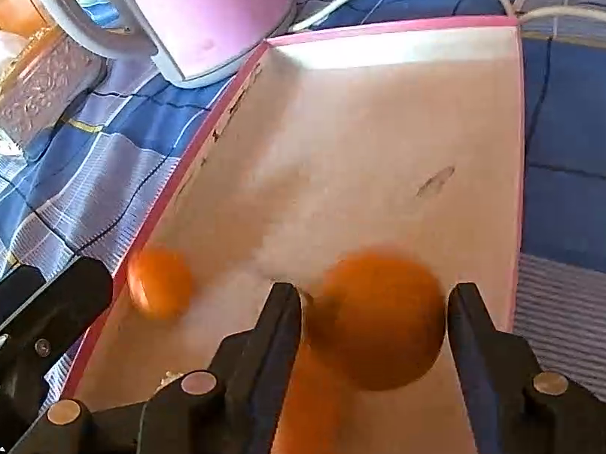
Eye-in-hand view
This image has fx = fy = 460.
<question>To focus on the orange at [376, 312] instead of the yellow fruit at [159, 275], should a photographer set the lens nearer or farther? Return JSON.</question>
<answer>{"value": "nearer"}</answer>
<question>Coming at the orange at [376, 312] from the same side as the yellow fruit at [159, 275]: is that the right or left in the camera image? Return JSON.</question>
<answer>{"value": "left"}</answer>
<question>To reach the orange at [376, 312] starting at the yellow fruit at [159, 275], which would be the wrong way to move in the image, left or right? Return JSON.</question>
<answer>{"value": "left"}</answer>
